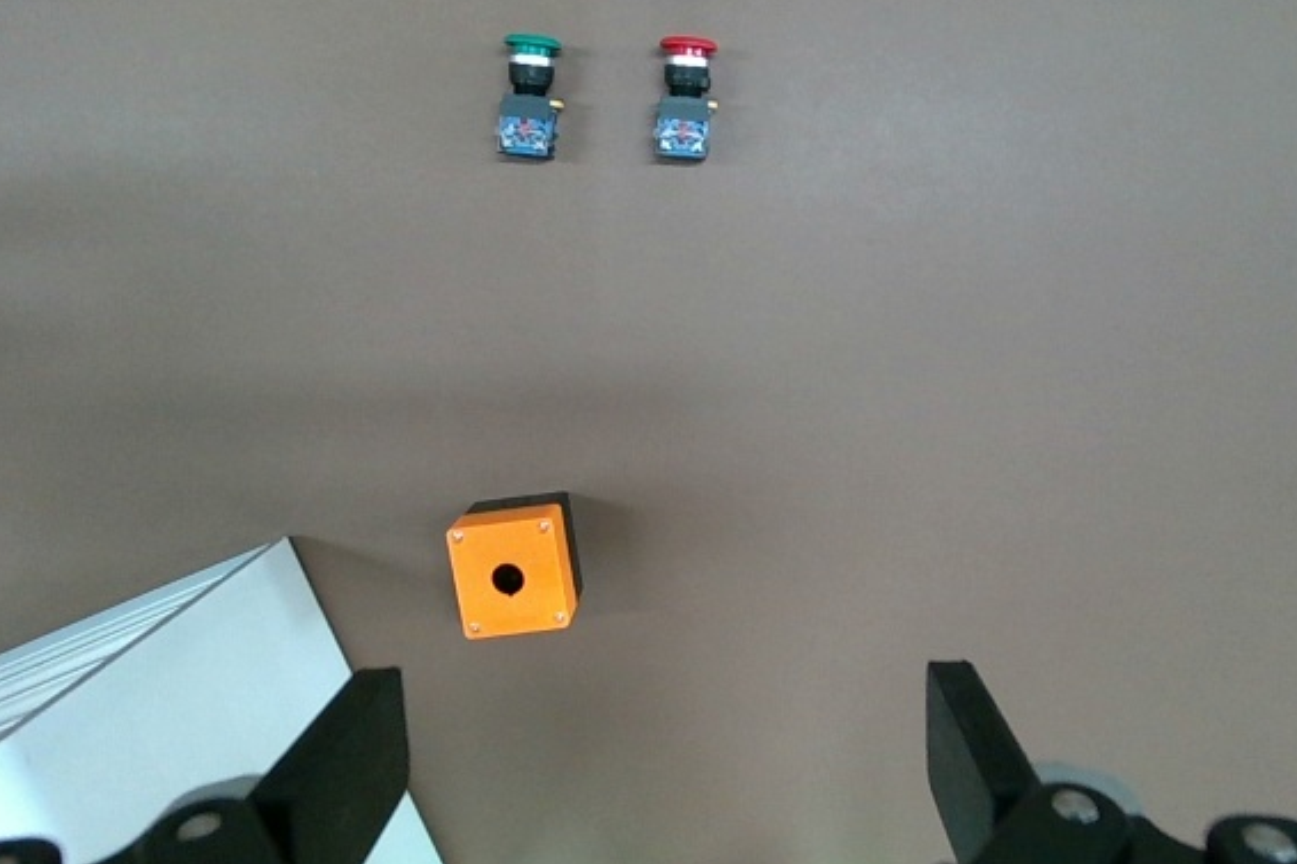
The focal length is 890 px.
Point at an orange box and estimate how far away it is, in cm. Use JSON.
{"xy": [514, 546], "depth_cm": 59.0}
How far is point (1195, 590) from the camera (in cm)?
65.8
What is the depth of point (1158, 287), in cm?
62.7
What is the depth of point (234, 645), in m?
0.545
